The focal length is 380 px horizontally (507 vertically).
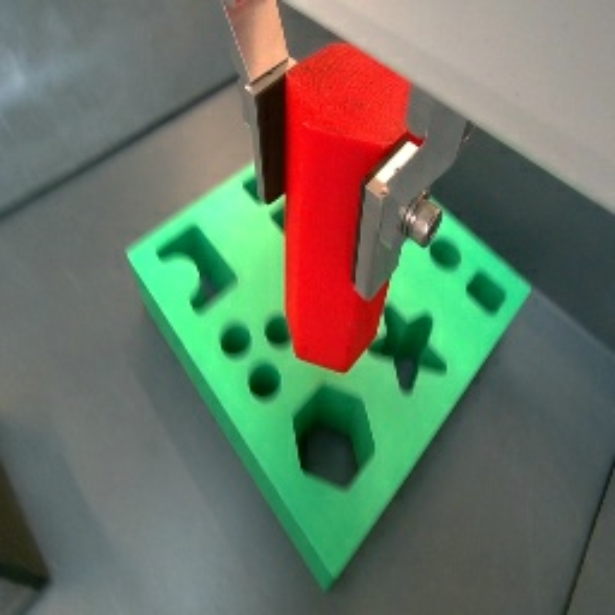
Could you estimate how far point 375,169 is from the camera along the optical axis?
12.1 centimetres

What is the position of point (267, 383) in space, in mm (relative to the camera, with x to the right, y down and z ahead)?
(-23, 40, 267)

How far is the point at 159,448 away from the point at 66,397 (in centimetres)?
8.2

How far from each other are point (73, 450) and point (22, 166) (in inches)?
9.38

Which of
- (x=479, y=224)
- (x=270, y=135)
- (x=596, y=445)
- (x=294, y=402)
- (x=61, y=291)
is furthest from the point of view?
(x=479, y=224)

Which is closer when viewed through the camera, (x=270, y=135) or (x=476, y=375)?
(x=270, y=135)

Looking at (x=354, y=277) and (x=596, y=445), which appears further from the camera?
(x=596, y=445)

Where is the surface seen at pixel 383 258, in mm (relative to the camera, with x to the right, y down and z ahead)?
(30, -13, 136)

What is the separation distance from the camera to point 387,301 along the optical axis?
284 millimetres

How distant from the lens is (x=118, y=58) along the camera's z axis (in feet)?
1.358

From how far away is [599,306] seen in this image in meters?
0.328

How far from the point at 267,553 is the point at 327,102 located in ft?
0.696

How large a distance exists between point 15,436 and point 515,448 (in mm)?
374

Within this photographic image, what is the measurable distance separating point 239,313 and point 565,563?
0.260 m

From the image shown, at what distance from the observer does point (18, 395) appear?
0.928 ft

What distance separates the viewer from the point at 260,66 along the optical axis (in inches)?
5.25

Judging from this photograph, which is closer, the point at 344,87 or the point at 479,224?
the point at 344,87

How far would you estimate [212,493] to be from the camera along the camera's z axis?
26.0 centimetres

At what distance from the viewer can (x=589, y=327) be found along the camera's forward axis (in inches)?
13.34

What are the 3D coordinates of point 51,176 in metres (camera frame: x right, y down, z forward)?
(-0.257, -0.101, 0.384)

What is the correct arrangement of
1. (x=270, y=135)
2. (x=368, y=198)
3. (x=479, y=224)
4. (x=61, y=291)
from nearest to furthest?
(x=368, y=198) → (x=270, y=135) → (x=61, y=291) → (x=479, y=224)

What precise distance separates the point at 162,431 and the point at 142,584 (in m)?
0.076

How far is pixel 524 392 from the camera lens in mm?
311
